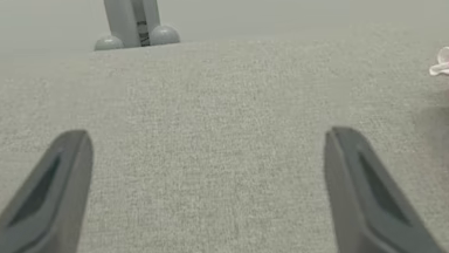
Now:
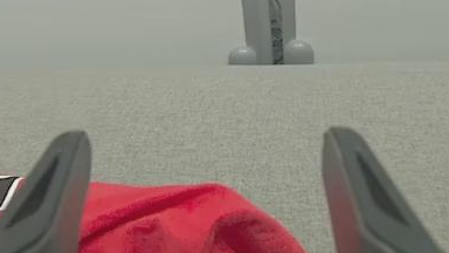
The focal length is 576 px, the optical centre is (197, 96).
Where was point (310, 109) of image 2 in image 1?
[147, 86]
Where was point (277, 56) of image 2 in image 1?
[143, 43]
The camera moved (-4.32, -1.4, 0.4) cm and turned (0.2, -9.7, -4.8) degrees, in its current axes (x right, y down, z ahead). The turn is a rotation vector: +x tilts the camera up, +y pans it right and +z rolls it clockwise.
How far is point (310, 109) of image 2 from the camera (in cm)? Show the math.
Same point in image 1: (147, 86)
Lens distortion: small
Without the rotation = (147, 86) rotated by (-0.2, 9.7, 4.8) degrees = (246, 88)
Shift in x = 246 − 310 = -64 px
Pixels from centre = 246 − 197 = 49 px
Depth = (focal length × move right − pixels from centre × move ahead) / shift = (576 × (-4.32) − 49 × 0.4) / (-64) = (-2488.32 − 19.6) / (-64) = -2507.92 / (-64) = 39.2 cm
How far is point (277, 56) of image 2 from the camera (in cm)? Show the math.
Same point in image 1: (143, 43)
Lens distortion: small
Without the rotation = (143, 43) rotated by (-0.2, 9.7, 4.8) degrees = (245, 45)
Shift in x = 245 − 277 = -32 px
Pixels from centre = 245 − 197 = 48 px
Depth = (focal length × move right − pixels from centre × move ahead) / shift = (576 × (-4.32) − 48 × 0.4) / (-32) = (-2488.32 − 19.2) / (-32) = -2507.52 / (-32) = 78.4 cm
